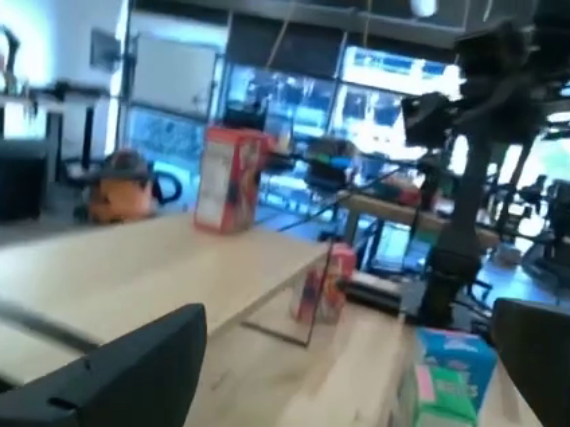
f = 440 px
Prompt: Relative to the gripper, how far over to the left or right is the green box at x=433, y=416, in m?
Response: Close to 0.079 meters right.

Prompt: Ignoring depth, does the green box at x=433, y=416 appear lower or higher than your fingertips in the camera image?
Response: In the camera image, the green box at x=433, y=416 appears lower than the fingertips.

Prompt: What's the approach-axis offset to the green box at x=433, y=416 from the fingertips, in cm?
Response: 15.5 centimeters forward.

